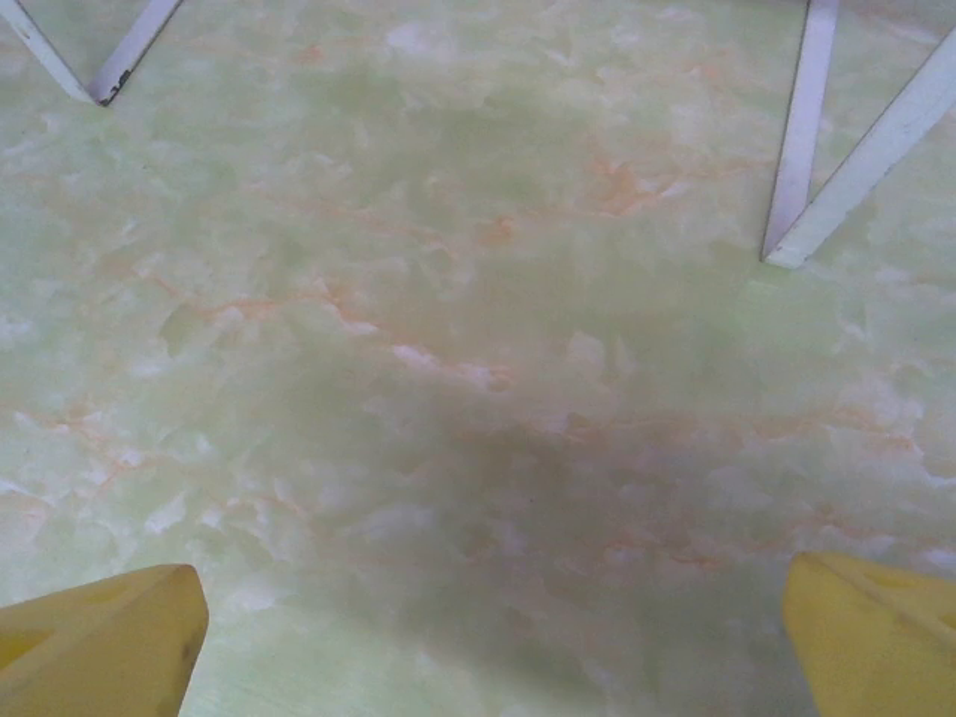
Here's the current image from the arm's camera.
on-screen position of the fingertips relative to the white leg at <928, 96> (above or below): below
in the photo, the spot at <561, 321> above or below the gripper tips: above
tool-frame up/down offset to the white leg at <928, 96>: up by 7.2 centimetres
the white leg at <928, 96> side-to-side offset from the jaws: right by 10.1 centimetres
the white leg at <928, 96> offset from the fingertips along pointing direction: 7.6 centimetres
